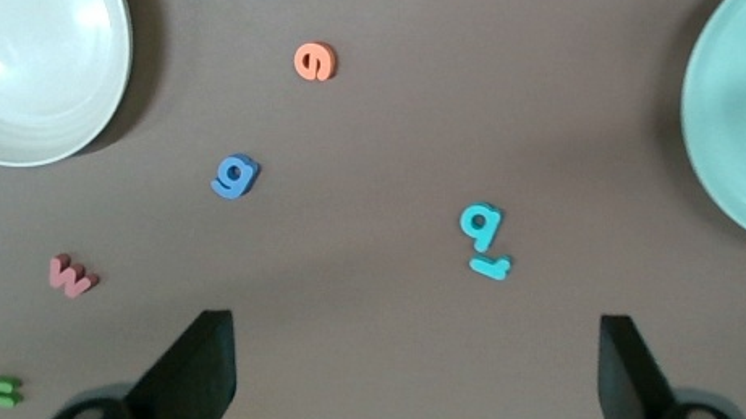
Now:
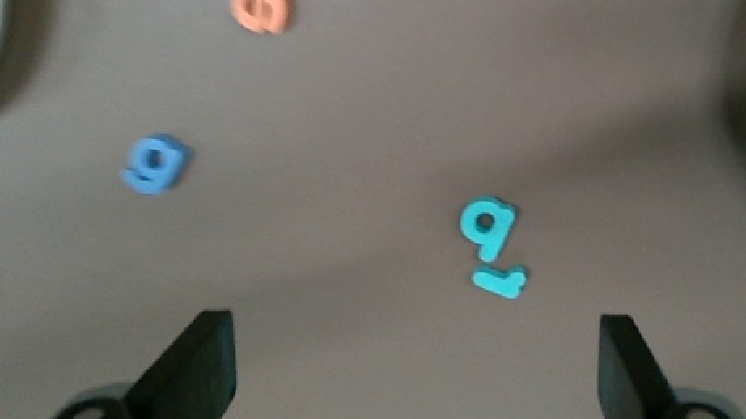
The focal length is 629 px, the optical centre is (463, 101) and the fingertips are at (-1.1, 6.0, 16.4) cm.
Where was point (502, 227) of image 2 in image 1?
[492, 225]
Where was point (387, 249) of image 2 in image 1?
[405, 242]
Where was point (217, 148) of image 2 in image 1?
[280, 164]
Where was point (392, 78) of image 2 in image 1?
[409, 113]
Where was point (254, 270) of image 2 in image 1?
[305, 258]
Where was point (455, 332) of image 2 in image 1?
[456, 306]
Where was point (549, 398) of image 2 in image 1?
[529, 360]
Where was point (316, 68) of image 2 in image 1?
[353, 106]
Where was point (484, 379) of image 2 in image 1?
[479, 344]
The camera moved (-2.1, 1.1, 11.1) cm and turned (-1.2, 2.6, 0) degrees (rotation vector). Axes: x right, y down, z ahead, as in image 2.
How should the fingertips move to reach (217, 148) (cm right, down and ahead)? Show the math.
Match in image 1: (280, 164)
Lens distortion: small
Corrected for the turn = (280, 164) rotated by (1.2, -2.6, 0) degrees = (249, 152)
Disparity in x = 249 - 217 = 32 px
Pixels from centre = 249 - 463 = -214 px
Depth = (focal length * move right - pixels from centre * move ahead) / disparity = (629 * (-2.1) - (-214) * 11.1) / 32 = (-1320.9 - (-2375.4)) / 32 = 1054.5 / 32 = 33.0 cm
Right of the camera = (x - centre x) * depth / focal length = (217 - 463) * 33.0 / 629 = -12.9 cm
Down from the camera = (y - centre y) * depth / focal length = (148 - 101) * 33.0 / 629 = 2.5 cm
From the fingertips = (right, down, depth) - fingertips = (-12.9, 2.5, 33.0) - (-1.1, 6.0, 16.4) = (-11.8, -3.5, 16.6) cm
If I closed now, would that point be between the fingertips? no
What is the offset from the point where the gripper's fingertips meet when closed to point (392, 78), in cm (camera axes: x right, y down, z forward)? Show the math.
Match in image 1: (409, 113)
Lens distortion: small
Corrected for the turn = (409, 113) rotated by (1.2, -2.6, 0) degrees = (380, 100)
Disparity in y = 100 - 78 = 22 px
Pixels from centre = 100 - 101 = -1 px
Depth = (focal length * move down - pixels from centre * move ahead) / disparity = (629 * 1.1 - (-1) * 11.1) / 22 = (691.9 - (-11.1)) / 22 = 703 / 22 = 32.0 cm
Right of the camera = (x - centre x) * depth / focal length = (392 - 463) * 32.0 / 629 = -3.6 cm
Down from the camera = (y - centre y) * depth / focal length = (78 - 101) * 32.0 / 629 = -1.2 cm
From the fingertips = (right, down, depth) - fingertips = (-3.6, -1.2, 32.0) - (-1.1, 6.0, 16.4) = (-2.5, -7.2, 15.6) cm
If I closed now, would that point be between the fingertips? no
